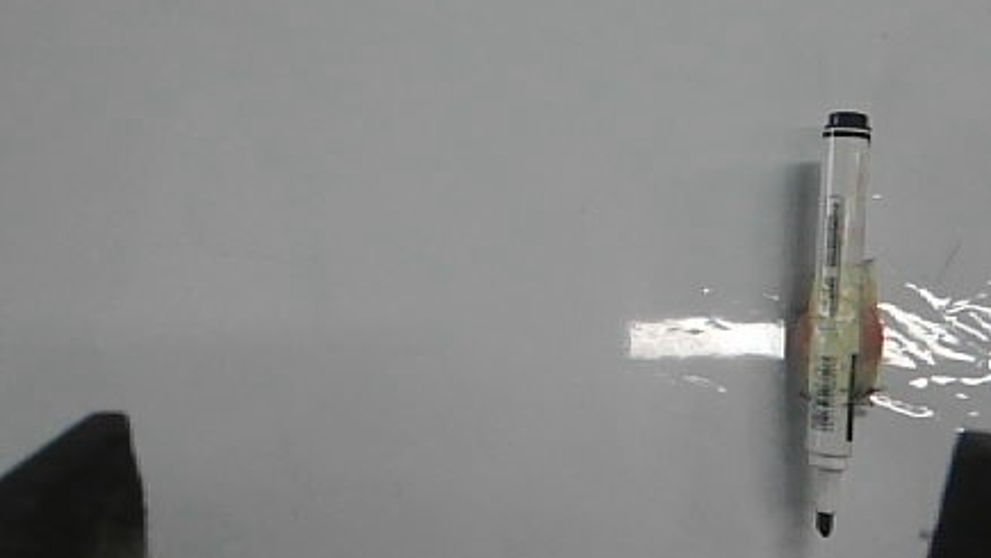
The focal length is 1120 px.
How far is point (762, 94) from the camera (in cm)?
40.2
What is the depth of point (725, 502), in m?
0.380
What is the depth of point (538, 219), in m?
0.395
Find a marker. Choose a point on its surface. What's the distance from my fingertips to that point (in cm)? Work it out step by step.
Where the fingertips would meet: at (541, 501), depth ≈ 11.6 cm
Marker: at (841, 274), depth ≈ 36.5 cm
Ahead = object depth − fingertip depth = 36.5 − 11.6 = 24.9 cm
Right of the fingertips ≈ 9.6 cm
Down from the fingertips ≈ -0.3 cm
Distance = √(ahead² + right² + down²) = √(24.9² + 9.6² + (-0.3)²) = 26.7 cm
